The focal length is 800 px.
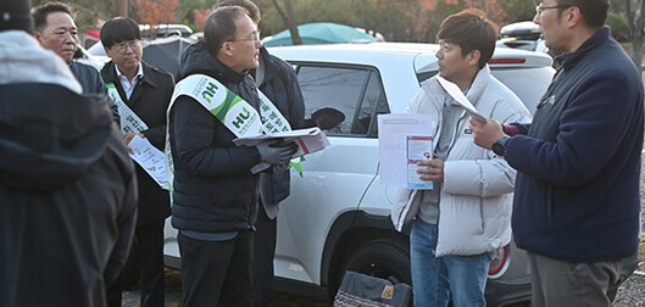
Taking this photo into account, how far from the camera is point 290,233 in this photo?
4.86 meters

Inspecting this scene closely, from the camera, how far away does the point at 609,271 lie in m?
2.96

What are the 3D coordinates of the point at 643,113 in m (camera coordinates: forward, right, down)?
(2.93, 1.17, -0.14)

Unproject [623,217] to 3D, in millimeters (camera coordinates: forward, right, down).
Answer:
(2924, 1094, 233)

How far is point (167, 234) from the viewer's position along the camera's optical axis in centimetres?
554

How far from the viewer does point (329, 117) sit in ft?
15.9

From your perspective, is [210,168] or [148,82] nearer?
[210,168]

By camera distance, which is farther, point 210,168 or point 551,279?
point 210,168

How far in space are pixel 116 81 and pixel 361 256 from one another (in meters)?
1.91

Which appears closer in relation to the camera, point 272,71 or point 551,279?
point 551,279

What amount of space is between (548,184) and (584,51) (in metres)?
0.51

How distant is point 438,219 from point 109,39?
8.11 ft

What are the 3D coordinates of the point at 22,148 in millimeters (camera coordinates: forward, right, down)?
(1640, -620, -11)

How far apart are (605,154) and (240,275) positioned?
2155mm

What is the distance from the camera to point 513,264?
4153mm

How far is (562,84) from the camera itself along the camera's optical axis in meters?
3.03

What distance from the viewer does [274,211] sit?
4.50m

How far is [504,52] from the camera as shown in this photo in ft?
15.1

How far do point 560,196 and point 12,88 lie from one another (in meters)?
2.04

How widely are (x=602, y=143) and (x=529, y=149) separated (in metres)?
0.28

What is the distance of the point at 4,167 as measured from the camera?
1624 mm

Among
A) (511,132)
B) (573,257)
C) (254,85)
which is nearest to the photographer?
(573,257)

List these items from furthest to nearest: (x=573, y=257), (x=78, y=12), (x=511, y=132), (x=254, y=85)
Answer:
(x=78, y=12)
(x=254, y=85)
(x=511, y=132)
(x=573, y=257)
